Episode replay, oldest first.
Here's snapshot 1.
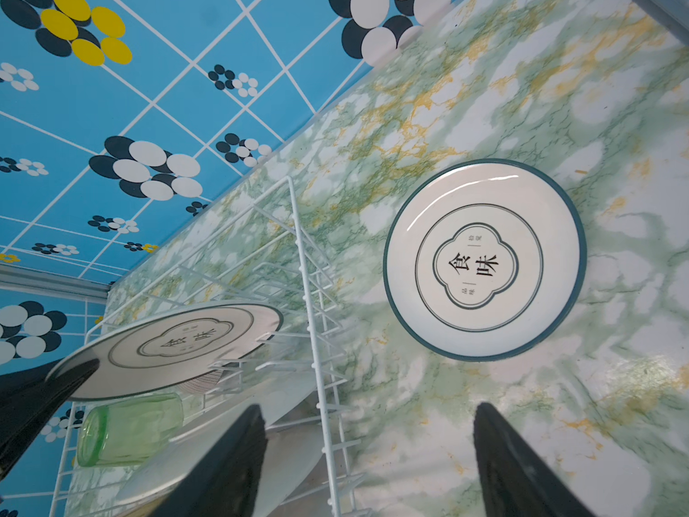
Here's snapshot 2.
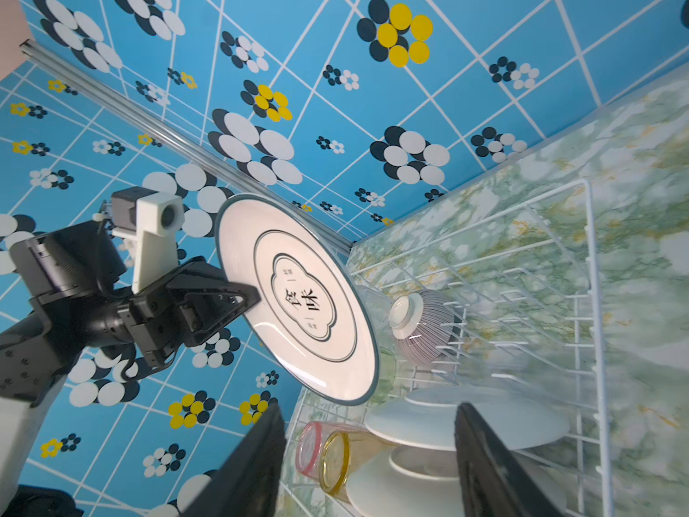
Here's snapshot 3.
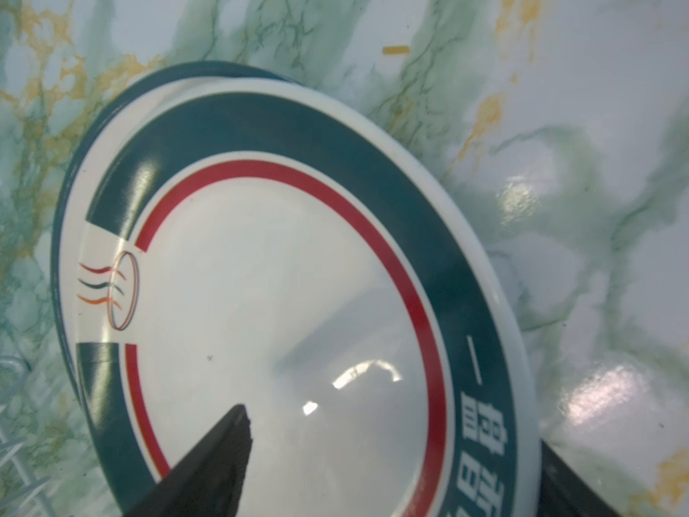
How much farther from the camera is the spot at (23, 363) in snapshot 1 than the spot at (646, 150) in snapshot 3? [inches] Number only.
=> 26.4
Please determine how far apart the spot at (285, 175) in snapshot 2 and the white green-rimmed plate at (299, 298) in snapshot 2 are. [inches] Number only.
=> 27.1
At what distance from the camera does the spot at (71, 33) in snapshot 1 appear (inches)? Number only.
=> 16.0
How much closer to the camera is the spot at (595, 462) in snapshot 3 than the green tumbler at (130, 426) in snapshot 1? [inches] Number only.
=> 12.5
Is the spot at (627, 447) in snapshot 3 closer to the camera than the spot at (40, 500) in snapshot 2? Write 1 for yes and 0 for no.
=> 1
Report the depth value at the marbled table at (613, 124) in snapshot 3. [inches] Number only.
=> 3.2
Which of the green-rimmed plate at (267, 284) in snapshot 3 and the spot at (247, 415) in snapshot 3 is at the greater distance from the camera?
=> green-rimmed plate at (267, 284) in snapshot 3
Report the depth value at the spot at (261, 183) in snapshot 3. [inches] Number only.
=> 4.3
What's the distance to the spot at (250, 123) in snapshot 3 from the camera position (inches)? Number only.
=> 3.8
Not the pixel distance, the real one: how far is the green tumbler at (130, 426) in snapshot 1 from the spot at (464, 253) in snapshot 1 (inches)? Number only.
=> 17.9
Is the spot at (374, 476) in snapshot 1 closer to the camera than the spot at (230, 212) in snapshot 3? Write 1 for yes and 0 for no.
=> 0
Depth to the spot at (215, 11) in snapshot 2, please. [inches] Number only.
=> 21.0
